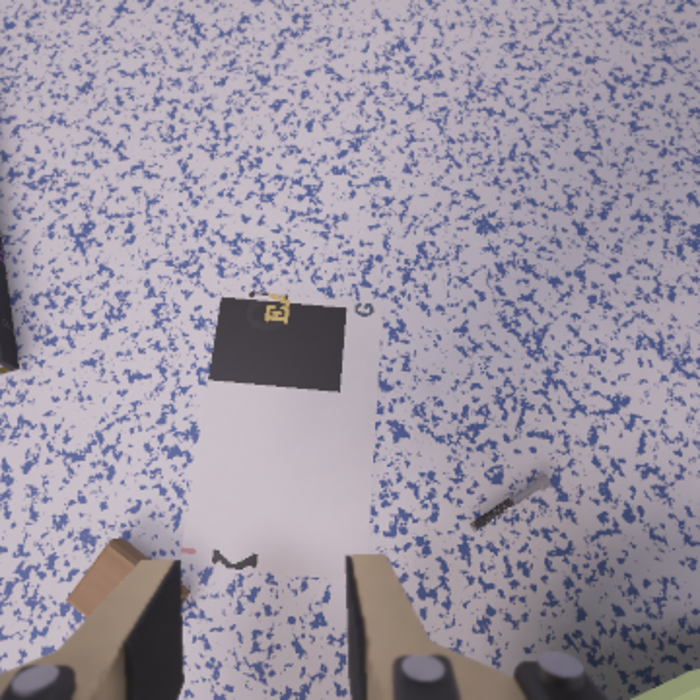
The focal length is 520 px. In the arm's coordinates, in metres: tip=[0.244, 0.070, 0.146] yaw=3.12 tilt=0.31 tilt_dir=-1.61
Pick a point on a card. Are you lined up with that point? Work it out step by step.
Card: pixel (286, 436)
Where the gripper would land: (281, 579)
Error right in the picture ≈ 0.002 m
Error up in the picture ≈ 0.040 m
Picture right, in the arm's axes = (cos(yaw), sin(yaw)) = (cos(3.12), sin(3.12)) = (-1.000, 0.022)
Picture up, in the arm's axes = (-sin(yaw), cos(yaw)) = (-0.022, -1.000)
Move = error right × picture right + error up × picture up = 0.002 × (-1.000, 0.022) + 0.040 × (-0.022, -1.000) = (-0.003, -0.040) m
Goal = tip + move = (0.244, 0.070) + (-0.003, -0.040) = (0.241, 0.030) m
Distance to move = √((-0.003)² + (-0.040)²) = 0.040 m
Lined up (within 0.02 m)? 0.040 ≥ 0.02, so no
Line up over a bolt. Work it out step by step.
Bolt: pixel (512, 500)
Where the gripper would land: (281, 579)
Error right in the picture ≈ 0.068 m
Error up in the picture ≈ 0.019 m
Picture right, in the arm's axes = (cos(yaw), sin(yaw)) = (cos(3.12), sin(3.12)) = (-1.000, 0.022)
Picture up, in the arm's axes = (-sin(yaw), cos(yaw)) = (-0.022, -1.000)
Move = error right × picture right + error up × picture up = 0.068 × (-1.000, 0.022) + 0.019 × (-0.022, -1.000) = (-0.068, -0.018) m
Goal = tip + move = (0.244, 0.070) + (-0.068, -0.018) = (0.176, 0.052) m
Distance to move = √((-0.068)² + (-0.018)²) = 0.070 m
Lined up already (within 0.02 m)? 0.070 ≥ 0.02, so no
